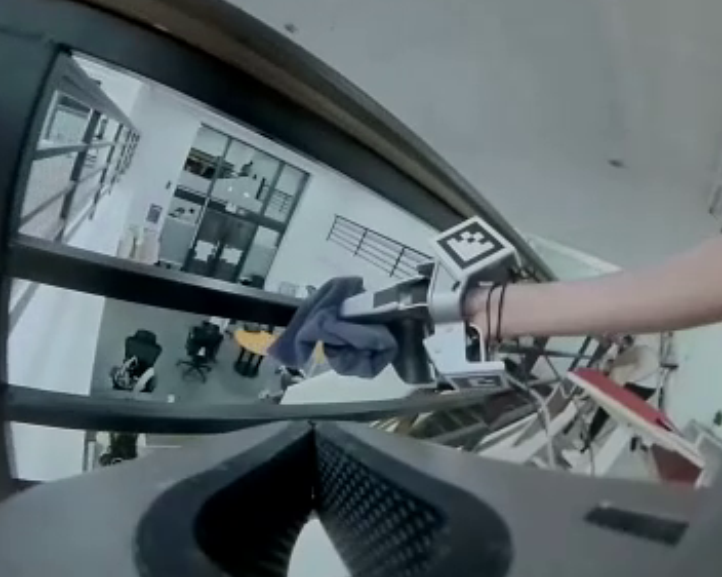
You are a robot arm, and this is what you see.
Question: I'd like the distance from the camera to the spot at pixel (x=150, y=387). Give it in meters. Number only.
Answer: 3.655

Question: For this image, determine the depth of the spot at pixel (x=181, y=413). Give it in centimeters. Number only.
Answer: 33.8

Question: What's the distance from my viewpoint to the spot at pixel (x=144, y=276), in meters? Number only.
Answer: 0.239

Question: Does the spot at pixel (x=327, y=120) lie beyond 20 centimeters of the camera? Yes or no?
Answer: yes

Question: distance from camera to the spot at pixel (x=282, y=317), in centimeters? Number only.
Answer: 35.7

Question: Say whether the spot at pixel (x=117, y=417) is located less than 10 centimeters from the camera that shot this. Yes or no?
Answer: no

